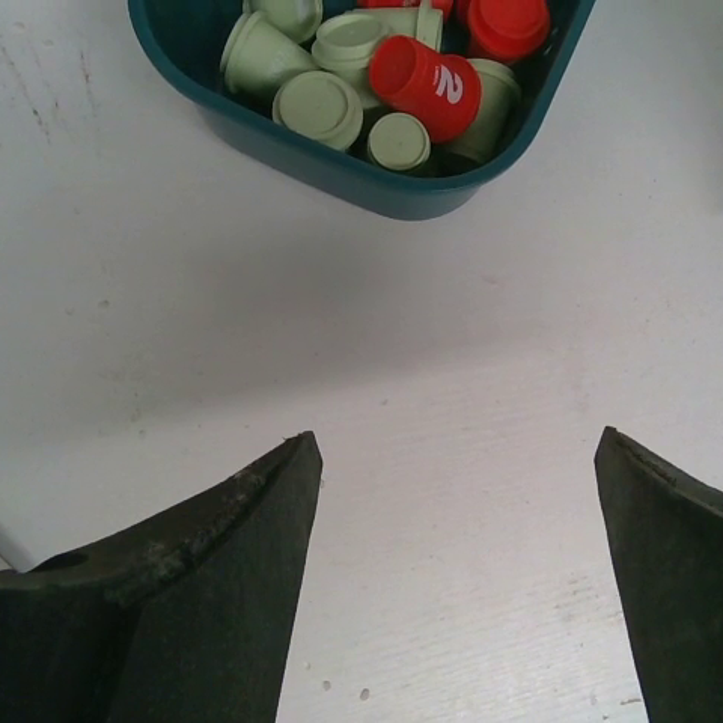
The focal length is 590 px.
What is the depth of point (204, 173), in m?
0.269
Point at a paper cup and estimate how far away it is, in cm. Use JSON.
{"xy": [261, 59], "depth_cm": 24.8}
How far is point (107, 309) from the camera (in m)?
0.257
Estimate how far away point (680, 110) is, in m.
0.306
